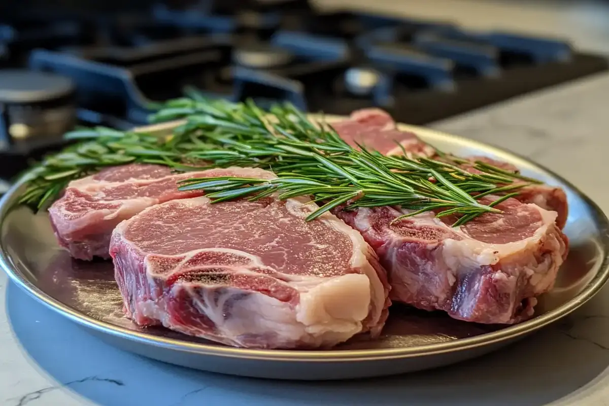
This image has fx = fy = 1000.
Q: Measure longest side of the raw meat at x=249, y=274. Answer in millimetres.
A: approximately 107 mm
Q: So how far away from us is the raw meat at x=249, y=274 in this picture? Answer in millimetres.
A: approximately 378 mm
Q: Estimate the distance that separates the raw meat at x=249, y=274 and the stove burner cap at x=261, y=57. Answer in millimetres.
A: approximately 370 mm
